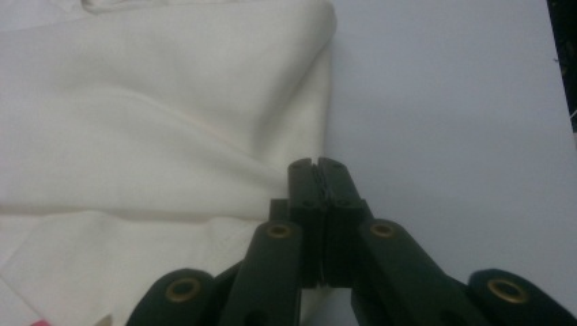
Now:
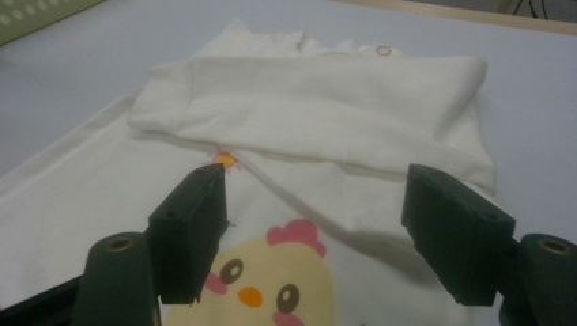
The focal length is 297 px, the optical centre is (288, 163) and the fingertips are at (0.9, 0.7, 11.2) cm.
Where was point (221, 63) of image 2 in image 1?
out of view
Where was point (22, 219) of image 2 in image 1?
out of view
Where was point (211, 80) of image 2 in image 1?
out of view
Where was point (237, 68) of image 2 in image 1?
out of view
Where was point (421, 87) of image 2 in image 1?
[233, 60]
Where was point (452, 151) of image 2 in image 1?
[275, 176]
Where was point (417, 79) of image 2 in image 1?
[227, 46]
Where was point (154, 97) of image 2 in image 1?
out of view
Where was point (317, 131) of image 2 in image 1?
[87, 154]
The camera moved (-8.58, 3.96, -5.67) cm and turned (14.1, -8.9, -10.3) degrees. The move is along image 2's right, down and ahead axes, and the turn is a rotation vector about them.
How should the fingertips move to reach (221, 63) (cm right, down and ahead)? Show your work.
Match in image 1: out of view, so can't triangulate
Depth ≈ 23.9 cm
Right of the camera = (x - centre x) × depth / focal length = (221 - 288) × 23.9 / 297 = -5.4 cm
Down from the camera = (y - centre y) × depth / focal length = (63 - 163) × 23.9 / 297 = -8.0 cm
From the fingertips = (right, down, depth) - fingertips = (-5.4, -8.0, 23.9) - (0.9, 0.7, 11.2) = (-6.3, -8.7, 12.7) cm
Between the fingers? no
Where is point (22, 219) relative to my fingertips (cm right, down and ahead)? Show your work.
Match in image 1: out of view, so can't triangulate
Depth ≈ 17.5 cm
Right of the camera ≈ -15.8 cm
Down from the camera ≈ 3.4 cm
From the fingertips = (right, down, depth) - fingertips = (-15.8, 3.4, 17.5) - (0.9, 0.7, 11.2) = (-16.7, 2.7, 6.3) cm
Between the fingers? no
